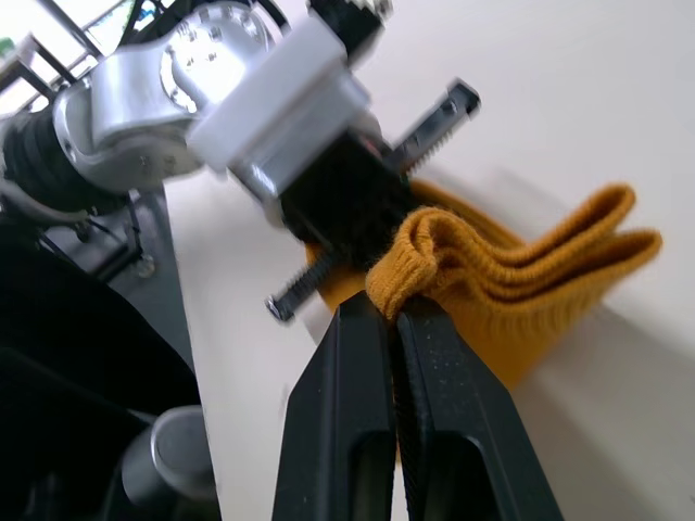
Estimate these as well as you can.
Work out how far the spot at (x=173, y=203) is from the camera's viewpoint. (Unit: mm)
355 millimeters
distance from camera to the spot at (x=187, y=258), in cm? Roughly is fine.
30 centimeters
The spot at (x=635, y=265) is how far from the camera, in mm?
99 millimeters
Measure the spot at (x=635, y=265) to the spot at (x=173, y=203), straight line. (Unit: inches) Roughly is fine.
13 inches
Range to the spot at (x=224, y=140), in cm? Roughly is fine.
11 centimeters
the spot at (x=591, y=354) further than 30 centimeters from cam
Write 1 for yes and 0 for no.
0
